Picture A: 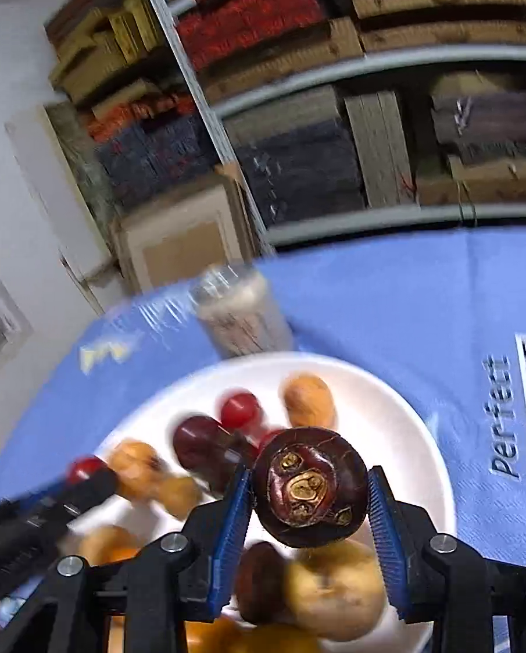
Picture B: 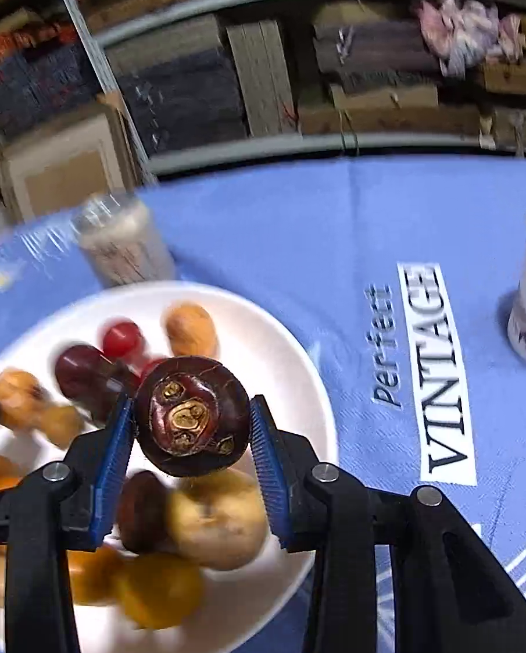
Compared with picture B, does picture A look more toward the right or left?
Left
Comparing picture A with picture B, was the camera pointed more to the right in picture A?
No
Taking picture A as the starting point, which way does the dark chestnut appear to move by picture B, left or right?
Left
